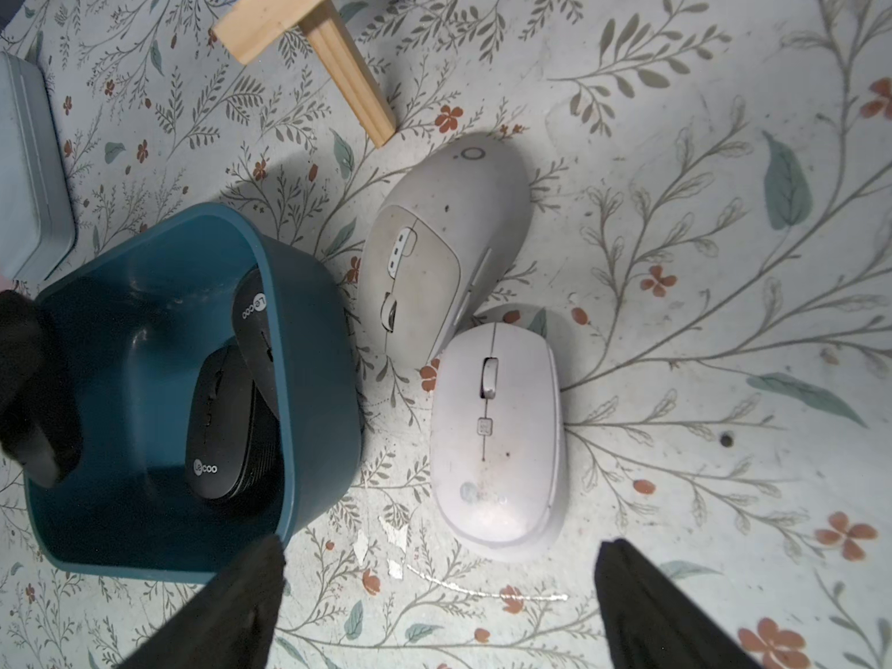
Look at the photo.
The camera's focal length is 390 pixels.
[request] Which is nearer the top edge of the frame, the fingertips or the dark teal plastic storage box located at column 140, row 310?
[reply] the dark teal plastic storage box located at column 140, row 310
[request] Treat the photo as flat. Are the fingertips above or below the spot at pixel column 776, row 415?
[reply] below
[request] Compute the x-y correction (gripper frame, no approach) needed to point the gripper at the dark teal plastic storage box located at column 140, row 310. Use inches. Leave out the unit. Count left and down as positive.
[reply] +8.8, +0.9
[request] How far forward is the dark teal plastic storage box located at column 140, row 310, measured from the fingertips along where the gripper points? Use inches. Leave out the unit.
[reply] 7.8
